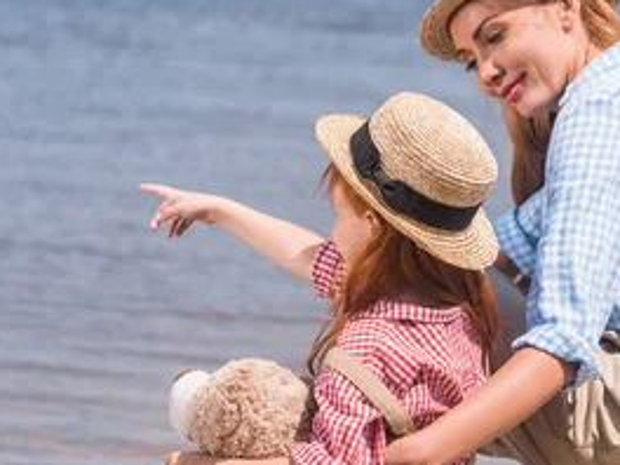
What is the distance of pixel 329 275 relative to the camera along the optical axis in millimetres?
8090

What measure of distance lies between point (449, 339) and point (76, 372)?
808 cm

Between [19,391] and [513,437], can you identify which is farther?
[19,391]

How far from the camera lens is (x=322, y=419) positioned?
741cm

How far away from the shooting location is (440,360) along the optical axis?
24.8 feet

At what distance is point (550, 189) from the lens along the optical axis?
7721 millimetres

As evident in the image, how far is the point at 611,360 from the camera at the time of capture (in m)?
8.09

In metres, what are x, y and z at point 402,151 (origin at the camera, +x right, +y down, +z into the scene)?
(0.19, -0.16, 7.53)

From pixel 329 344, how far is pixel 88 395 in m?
7.39

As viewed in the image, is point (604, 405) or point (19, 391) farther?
point (19, 391)

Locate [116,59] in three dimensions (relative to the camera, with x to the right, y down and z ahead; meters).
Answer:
(-1.61, -1.43, 31.11)

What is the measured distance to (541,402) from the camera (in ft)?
24.6

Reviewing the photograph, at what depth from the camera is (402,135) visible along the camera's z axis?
24.7 feet

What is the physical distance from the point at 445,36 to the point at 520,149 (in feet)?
1.61

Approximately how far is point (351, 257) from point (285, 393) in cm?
32

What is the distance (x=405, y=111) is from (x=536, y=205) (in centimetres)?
115

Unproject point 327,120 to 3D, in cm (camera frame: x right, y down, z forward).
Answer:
(4, -24, 809)

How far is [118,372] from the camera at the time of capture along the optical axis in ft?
51.5

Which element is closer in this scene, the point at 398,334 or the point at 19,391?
the point at 398,334

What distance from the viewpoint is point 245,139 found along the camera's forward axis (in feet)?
81.5

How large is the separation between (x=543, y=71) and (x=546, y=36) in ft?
0.26
